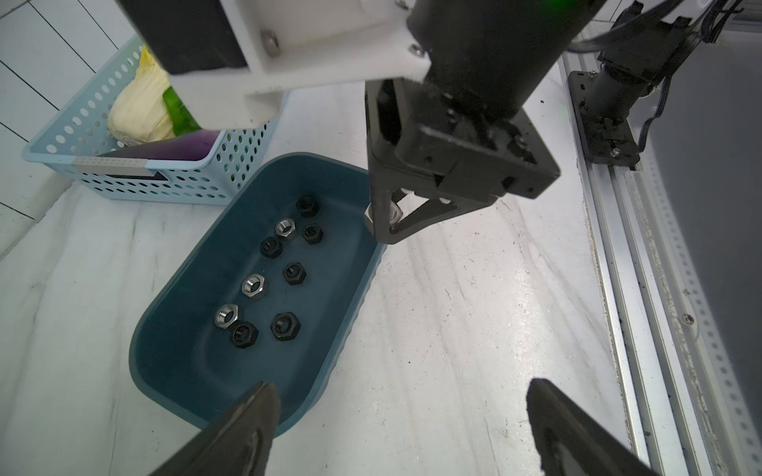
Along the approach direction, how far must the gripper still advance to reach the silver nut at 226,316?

About 0.147 m.

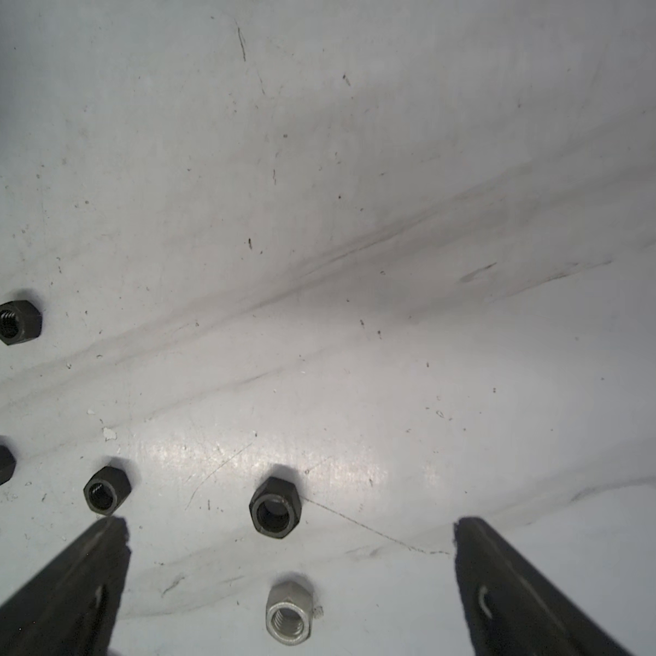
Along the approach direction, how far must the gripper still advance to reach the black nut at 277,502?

About 0.072 m.

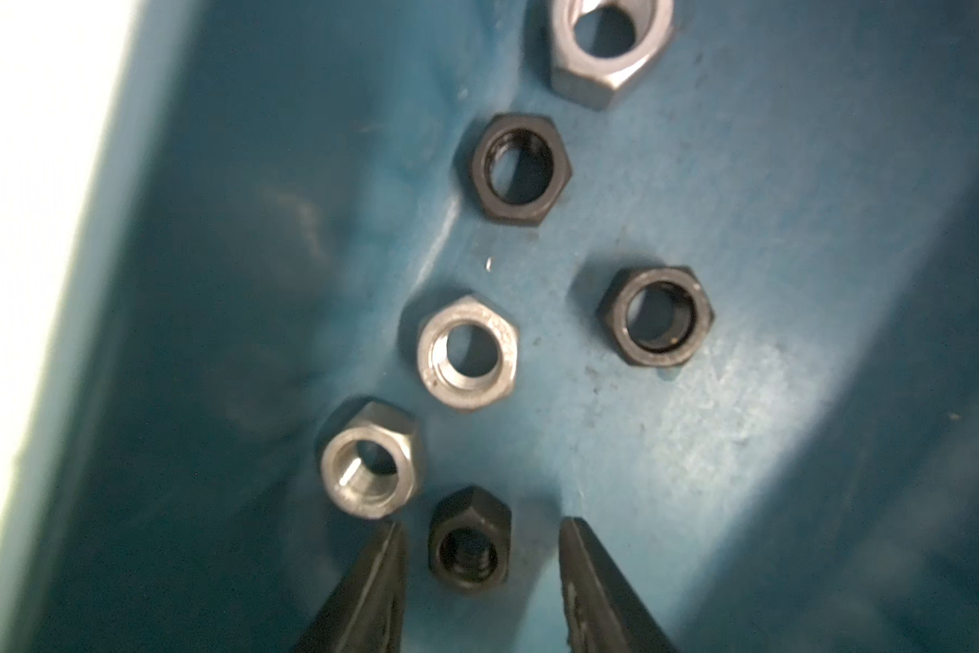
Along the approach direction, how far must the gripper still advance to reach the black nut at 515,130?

About 0.027 m.

